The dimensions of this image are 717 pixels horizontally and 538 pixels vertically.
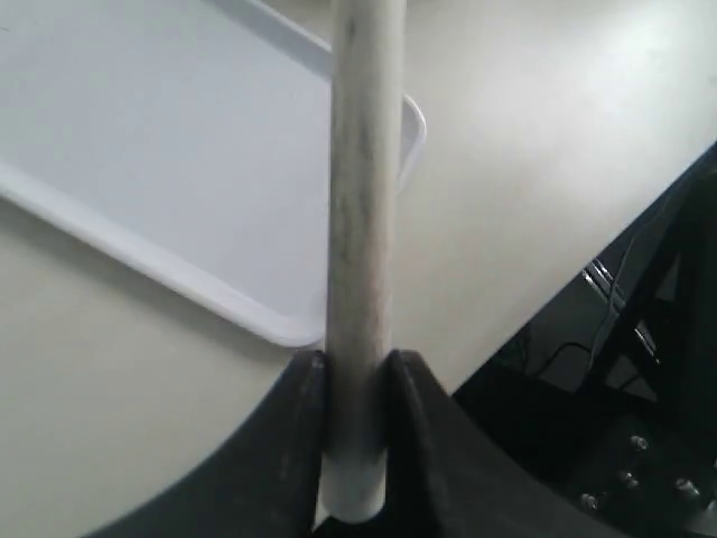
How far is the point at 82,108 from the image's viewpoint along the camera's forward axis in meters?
0.330

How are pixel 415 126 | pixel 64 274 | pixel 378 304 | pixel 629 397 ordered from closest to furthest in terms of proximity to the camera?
pixel 378 304, pixel 64 274, pixel 415 126, pixel 629 397

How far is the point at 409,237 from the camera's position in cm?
36.6

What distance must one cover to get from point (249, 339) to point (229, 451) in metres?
0.248

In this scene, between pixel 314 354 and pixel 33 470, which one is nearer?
pixel 314 354

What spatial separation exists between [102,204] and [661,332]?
455 millimetres

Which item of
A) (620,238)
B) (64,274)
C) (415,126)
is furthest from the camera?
(620,238)

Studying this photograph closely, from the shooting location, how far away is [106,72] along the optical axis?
0.340 m

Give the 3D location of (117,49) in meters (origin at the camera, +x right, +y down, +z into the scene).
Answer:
(-0.149, -0.121, 0.346)

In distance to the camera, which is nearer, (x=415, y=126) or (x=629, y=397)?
(x=415, y=126)

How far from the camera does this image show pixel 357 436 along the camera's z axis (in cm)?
10.9

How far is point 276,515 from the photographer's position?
2.43 inches

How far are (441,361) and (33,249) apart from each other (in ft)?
0.803

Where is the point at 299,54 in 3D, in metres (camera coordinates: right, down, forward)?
(-0.039, -0.130, 0.380)

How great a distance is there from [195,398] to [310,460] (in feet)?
0.769

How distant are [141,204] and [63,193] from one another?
0.041m

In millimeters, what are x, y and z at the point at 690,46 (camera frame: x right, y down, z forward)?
(294, -174, 490)

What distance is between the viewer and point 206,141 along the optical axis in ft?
1.133

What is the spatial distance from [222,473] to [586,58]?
1.536 feet

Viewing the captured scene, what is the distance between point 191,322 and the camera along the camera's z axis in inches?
12.35

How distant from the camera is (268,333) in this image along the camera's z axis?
31.9 cm

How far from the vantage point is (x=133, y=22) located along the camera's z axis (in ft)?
1.161

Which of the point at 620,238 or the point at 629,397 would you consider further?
the point at 629,397
